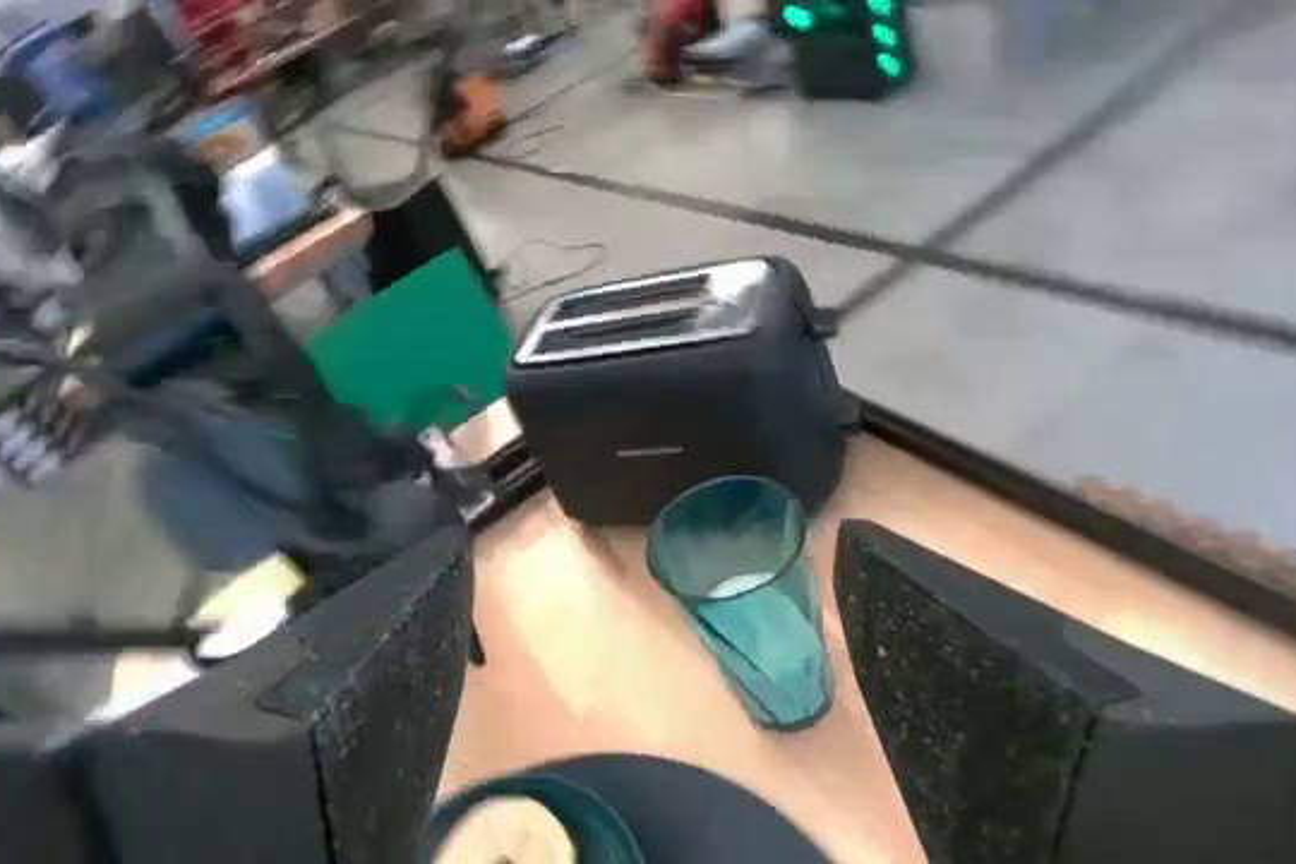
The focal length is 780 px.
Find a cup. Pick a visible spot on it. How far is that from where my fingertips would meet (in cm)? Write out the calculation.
Where the fingertips would meet: pixel (656, 561), depth ≈ 10.9 cm
Cup: pixel (730, 529), depth ≈ 46.2 cm
Forward = object depth - fingertip depth = 46.2 - 10.9 = 35.3 cm
Right of the fingertips ≈ 7.9 cm
Down from the fingertips ≈ 4.1 cm
Distance = sqrt(forward^2 + right^2 + down^2) = sqrt(35.3^2 + 7.9^2 + 4.1^2) = 36.4 cm
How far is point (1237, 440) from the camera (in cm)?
146.3
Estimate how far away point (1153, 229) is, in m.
2.000
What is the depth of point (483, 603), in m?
0.690
